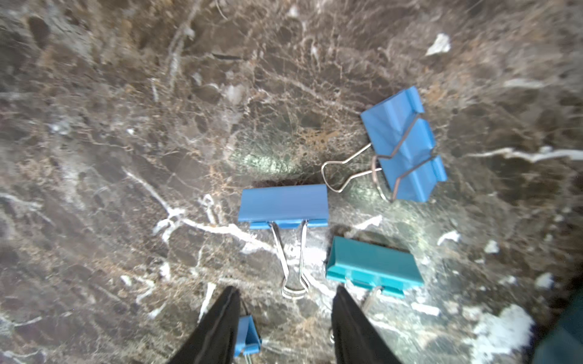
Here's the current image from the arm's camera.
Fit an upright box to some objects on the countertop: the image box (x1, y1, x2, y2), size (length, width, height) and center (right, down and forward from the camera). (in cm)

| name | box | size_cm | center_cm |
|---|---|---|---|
| blue binder clip | [321, 87, 447, 202] | [5.8, 5.0, 1.9] | [4.6, -1.1, 11.2] |
| blue binder clip | [238, 184, 329, 300] | [5.8, 4.8, 2.3] | [-0.2, 3.0, 12.6] |

